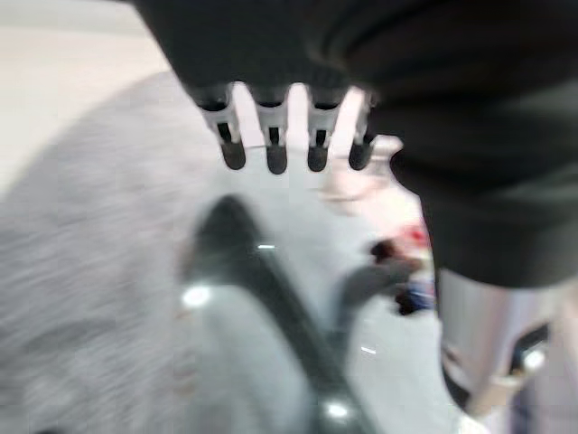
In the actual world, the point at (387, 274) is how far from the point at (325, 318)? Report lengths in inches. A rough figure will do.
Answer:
9 in.
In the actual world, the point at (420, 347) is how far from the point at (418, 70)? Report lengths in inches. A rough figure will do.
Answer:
26 in.
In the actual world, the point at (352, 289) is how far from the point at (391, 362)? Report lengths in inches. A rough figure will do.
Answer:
6 in.
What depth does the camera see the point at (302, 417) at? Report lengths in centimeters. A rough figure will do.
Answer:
37 cm.
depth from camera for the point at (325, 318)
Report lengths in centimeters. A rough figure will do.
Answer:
47 cm.
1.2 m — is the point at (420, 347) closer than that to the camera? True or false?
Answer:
True.
